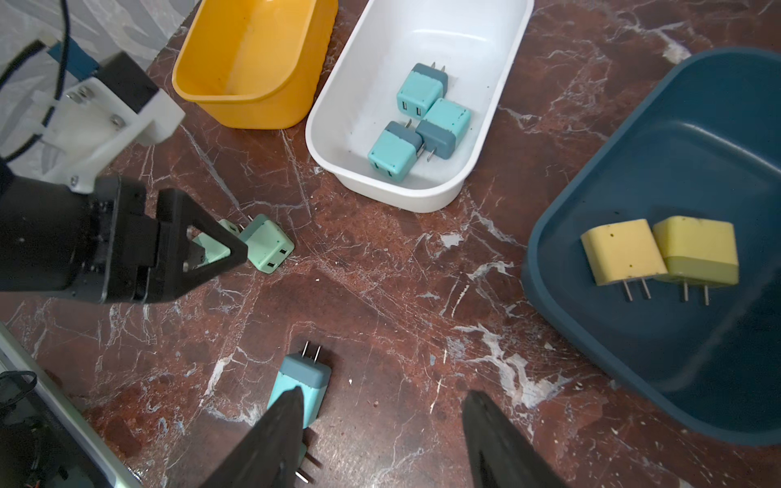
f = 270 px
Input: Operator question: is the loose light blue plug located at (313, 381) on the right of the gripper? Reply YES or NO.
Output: NO.
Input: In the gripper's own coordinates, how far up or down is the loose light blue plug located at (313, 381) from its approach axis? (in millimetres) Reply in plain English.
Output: The up/down move of the end effector in its own frame that lines it up with the loose light blue plug located at (313, 381) is 113 millimeters down.
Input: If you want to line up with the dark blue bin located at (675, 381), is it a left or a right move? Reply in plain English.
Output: Relative to the gripper, the dark blue bin located at (675, 381) is on the right.
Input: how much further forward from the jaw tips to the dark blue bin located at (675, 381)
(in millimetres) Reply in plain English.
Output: The fingertips would draw level with the dark blue bin located at (675, 381) after a forward move of 81 millimeters.
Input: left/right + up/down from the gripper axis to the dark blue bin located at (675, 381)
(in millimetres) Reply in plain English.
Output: The alignment correction needed for the dark blue bin located at (675, 381) in the gripper's frame is 220 millimeters right and 89 millimeters down.
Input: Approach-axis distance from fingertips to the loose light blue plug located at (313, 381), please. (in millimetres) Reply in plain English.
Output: Depth-wise, along the approach, the loose light blue plug located at (313, 381) lies in front of the fingers by 99 millimeters.
